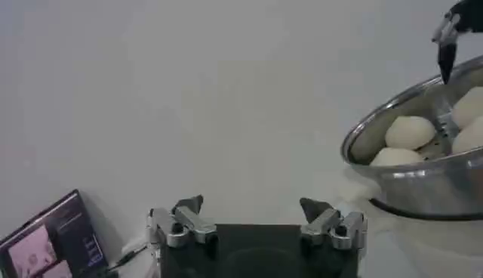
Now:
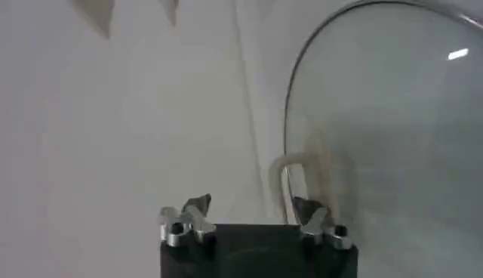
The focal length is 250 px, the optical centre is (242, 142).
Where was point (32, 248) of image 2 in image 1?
out of view
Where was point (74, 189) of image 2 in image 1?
[38, 198]
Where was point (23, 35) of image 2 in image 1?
out of view
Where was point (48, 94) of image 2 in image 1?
[8, 97]
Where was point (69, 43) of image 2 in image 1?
[31, 42]
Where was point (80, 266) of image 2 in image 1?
out of view
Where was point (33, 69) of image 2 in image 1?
out of view
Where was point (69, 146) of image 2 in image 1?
[32, 152]
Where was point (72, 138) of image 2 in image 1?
[36, 144]
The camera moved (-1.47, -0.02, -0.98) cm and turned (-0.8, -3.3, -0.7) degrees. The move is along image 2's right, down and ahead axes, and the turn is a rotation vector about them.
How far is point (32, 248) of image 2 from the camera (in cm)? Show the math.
Same point in image 1: out of view, so can't triangulate
Depth by eye ≈ 41.6 cm
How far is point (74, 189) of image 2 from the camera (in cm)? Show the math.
Same point in image 1: (38, 198)
Lens distortion: small
Without the rotation = (38, 198) rotated by (0.8, 3.3, 0.7) degrees = (61, 190)
Disparity in x = 61 - 74 = -13 px
Pixels from centre = 61 - 242 = -181 px
Depth = (focal length · move right - pixels from centre · move ahead) / disparity = (250 · (-1.47) - (-181) · (-0.98)) / (-13) = (-367.5 - 177.38) / (-13) = -544.88 / (-13) = 41.9 cm
